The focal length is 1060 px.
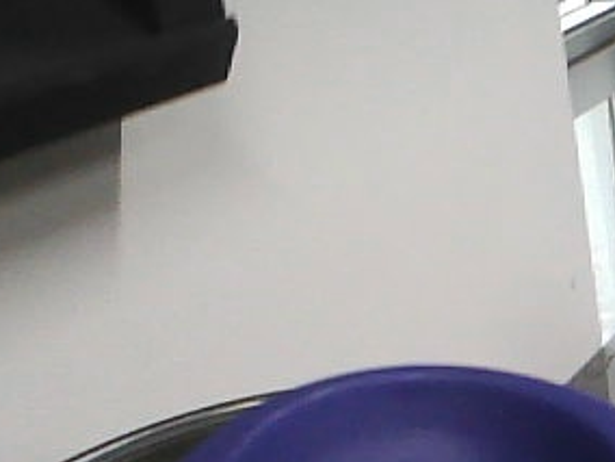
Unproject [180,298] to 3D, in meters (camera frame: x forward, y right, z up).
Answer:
(0.461, -0.053, -0.029)

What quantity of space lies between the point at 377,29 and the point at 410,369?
1.501 feet

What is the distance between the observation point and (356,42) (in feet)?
1.811

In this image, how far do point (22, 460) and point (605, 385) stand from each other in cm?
46.1

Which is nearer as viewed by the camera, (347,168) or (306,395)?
(306,395)

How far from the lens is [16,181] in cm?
40.6

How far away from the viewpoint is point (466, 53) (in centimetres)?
63.3

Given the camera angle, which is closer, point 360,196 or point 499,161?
point 360,196

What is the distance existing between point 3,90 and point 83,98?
0.027 metres

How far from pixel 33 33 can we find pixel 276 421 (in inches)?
10.86

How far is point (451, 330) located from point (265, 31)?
0.220 m

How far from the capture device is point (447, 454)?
120 millimetres

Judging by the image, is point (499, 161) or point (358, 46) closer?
point (358, 46)

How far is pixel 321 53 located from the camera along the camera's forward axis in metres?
0.529

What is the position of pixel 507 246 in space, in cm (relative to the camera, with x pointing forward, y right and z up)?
(67.6, 12.8, -0.9)

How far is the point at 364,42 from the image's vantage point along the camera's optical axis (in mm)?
557

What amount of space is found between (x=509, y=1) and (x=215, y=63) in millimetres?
320

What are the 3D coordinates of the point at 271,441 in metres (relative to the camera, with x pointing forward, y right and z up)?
(0.116, -0.004, -0.023)

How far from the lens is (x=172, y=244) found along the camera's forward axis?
0.457 metres

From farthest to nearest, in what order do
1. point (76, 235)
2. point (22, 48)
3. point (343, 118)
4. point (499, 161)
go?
point (499, 161)
point (343, 118)
point (76, 235)
point (22, 48)

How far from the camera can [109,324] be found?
436 millimetres

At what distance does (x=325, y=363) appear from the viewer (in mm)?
537

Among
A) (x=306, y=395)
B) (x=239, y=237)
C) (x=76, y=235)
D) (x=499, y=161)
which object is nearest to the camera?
(x=306, y=395)
